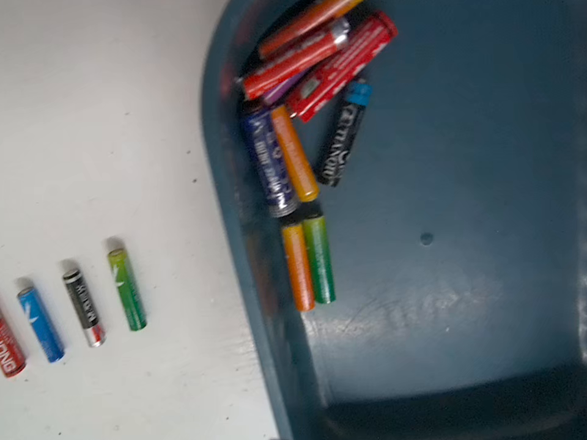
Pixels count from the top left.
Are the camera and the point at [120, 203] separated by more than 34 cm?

Nope.

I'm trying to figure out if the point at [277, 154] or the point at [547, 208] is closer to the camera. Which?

The point at [277, 154].

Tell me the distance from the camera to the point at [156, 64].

Roughly 18 cm.

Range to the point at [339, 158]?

Roughly 19 cm.

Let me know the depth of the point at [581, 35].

Roughly 19 cm.

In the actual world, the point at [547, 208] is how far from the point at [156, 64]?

Roughly 18 cm.

